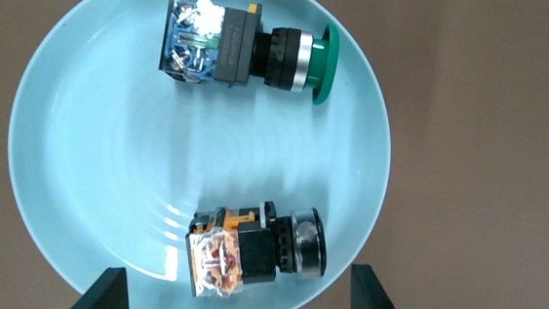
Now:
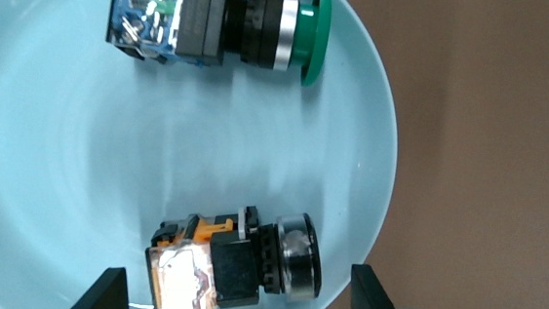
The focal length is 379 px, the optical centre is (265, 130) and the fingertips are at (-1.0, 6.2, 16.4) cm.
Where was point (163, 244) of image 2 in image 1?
[198, 231]
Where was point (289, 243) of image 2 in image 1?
[301, 232]
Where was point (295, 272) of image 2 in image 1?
[306, 255]
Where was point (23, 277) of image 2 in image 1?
[82, 254]
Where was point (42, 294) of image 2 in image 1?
[96, 268]
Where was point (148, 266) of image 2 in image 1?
[188, 248]
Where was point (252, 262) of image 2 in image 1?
[271, 247]
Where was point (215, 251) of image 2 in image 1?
[242, 237]
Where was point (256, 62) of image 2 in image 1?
[277, 85]
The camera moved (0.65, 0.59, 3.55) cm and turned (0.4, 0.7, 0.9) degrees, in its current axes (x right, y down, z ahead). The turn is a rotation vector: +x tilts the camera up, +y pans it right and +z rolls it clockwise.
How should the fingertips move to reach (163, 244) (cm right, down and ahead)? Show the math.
Same point in image 1: (198, 231)
Lens distortion: small
Corrected for the turn = (198, 231) rotated by (-0.4, -0.7, -0.9) degrees = (195, 235)
Shift in x = 195 - 163 = 32 px
Pixels from centre = 195 - 265 = -70 px
Depth = (focal length · move right - pixels from centre · move ahead) / shift = (379 · 0.65 - (-70) · 3.55) / 32 = (246.35 - (-248.5)) / 32 = 494.85 / 32 = 15.5 cm
Right of the camera = (x - centre x) · depth / focal length = (163 - 265) · 15.5 / 379 = -4.2 cm
Down from the camera = (y - centre y) · depth / focal length = (244 - 130) · 15.5 / 379 = 4.7 cm
Offset = (right, down, depth) - fingertips = (-4.2, 4.7, 15.5) - (-1.0, 6.2, 16.4) = (-3.2, -1.5, -0.9) cm
If I closed now, would that point be between the fingertips? maybe
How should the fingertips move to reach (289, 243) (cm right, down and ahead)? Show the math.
Same point in image 1: (301, 232)
Lens distortion: small
Corrected for the turn = (301, 232) rotated by (-0.4, -0.7, -0.9) degrees = (298, 234)
Shift in x = 298 - 289 = 9 px, too small to triangulate
Depth ≈ 15.0 cm
Right of the camera = (x - centre x) · depth / focal length = (289 - 265) · 15.0 / 379 = 0.9 cm
Down from the camera = (y - centre y) · depth / focal length = (243 - 130) · 15.0 / 379 = 4.5 cm
Offset = (right, down, depth) - fingertips = (0.9, 4.5, 15.0) - (-1.0, 6.2, 16.4) = (1.9, -1.7, -1.4) cm
If I closed now, would that point be between the fingertips? no
